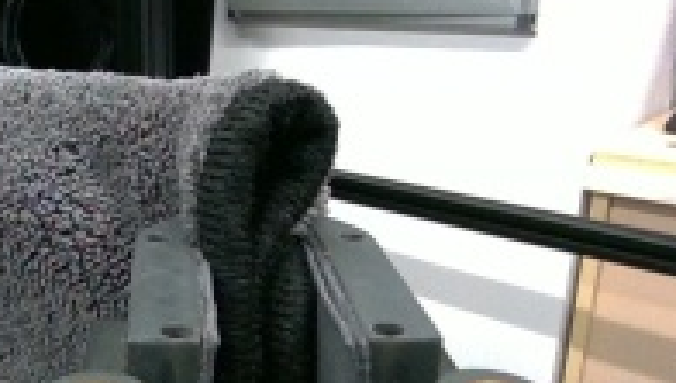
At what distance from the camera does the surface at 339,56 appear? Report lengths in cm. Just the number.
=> 146
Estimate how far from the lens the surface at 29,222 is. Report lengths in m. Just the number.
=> 0.12
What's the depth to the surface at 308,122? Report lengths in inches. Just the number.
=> 4
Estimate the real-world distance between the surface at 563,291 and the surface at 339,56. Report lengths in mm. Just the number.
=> 572
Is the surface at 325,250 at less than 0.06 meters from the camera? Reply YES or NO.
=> NO.
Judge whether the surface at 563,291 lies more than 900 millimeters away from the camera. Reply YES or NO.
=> YES.
